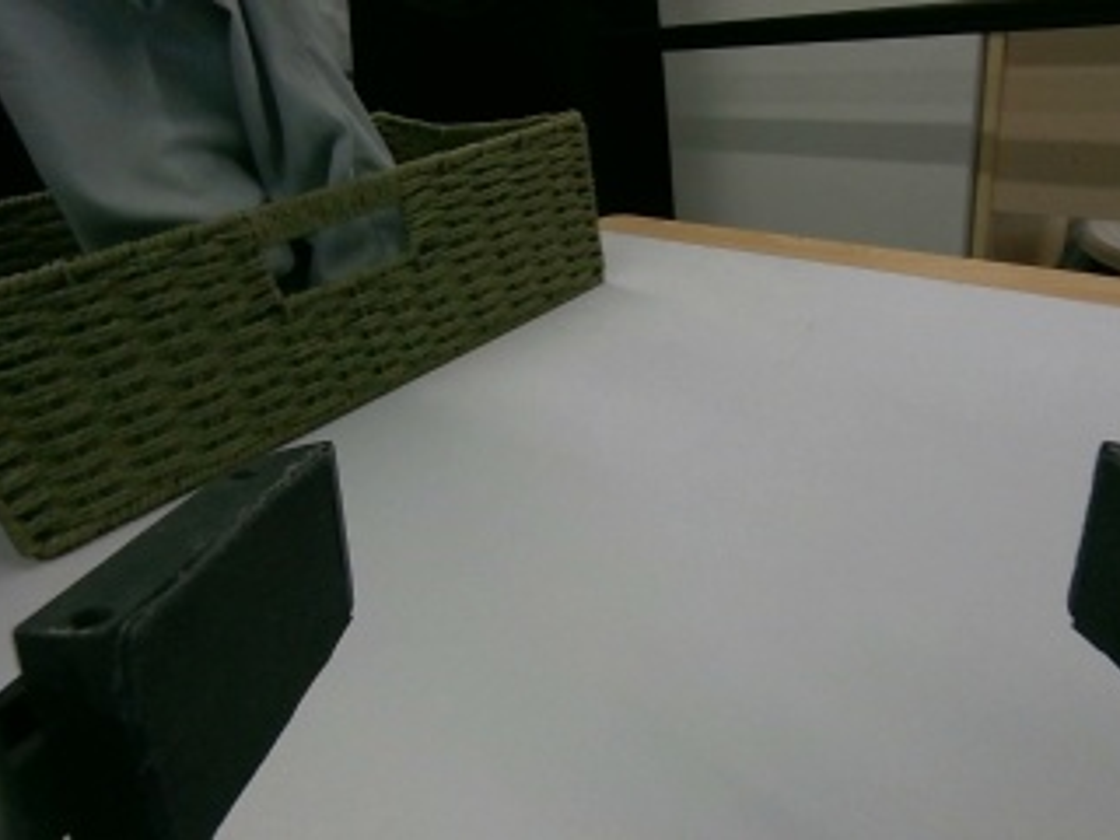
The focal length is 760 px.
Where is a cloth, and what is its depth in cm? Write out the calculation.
Position in the image: (183, 106)
Opposite edges: (19, 125), (341, 40)
Apparent size = √((341 − 19)² + (125 − 40)²) = 333 px
Real size ≈ 15.5 cm
Distance = focal length × real size / apparent size = 760 × 15.5 / 333 = 35.4 cm
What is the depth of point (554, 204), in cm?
50.9
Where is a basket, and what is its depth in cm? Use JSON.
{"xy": [113, 369], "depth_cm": 34.5}
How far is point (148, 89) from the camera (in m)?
0.37
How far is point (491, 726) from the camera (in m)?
0.23
